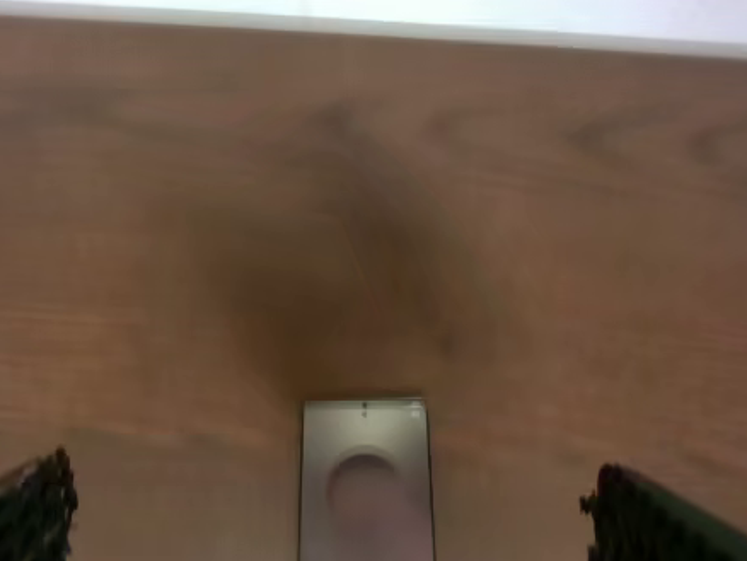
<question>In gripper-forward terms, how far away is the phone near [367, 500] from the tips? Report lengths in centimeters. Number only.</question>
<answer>17</answer>
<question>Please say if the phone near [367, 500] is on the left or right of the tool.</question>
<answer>right</answer>
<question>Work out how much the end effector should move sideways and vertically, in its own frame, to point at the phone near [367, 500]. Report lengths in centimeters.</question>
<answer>right by 1, down by 17</answer>
